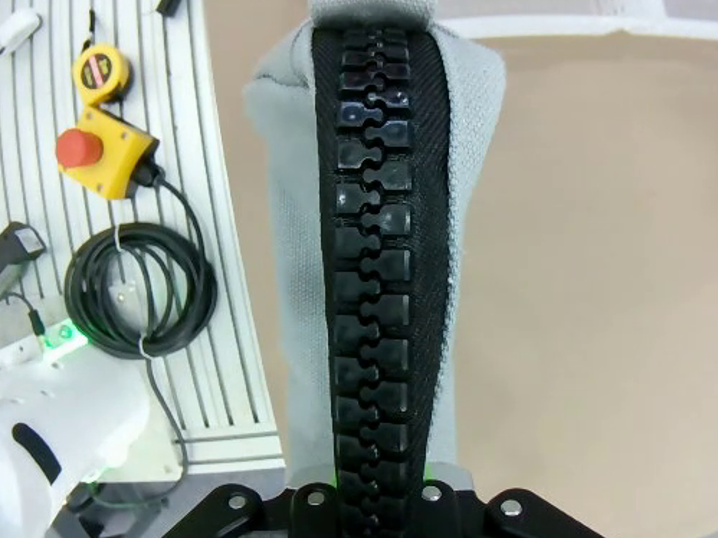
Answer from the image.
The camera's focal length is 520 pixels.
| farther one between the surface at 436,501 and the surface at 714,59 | surface at 714,59 |
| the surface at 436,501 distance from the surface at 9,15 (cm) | 70.3 |
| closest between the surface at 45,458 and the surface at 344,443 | surface at 344,443 |
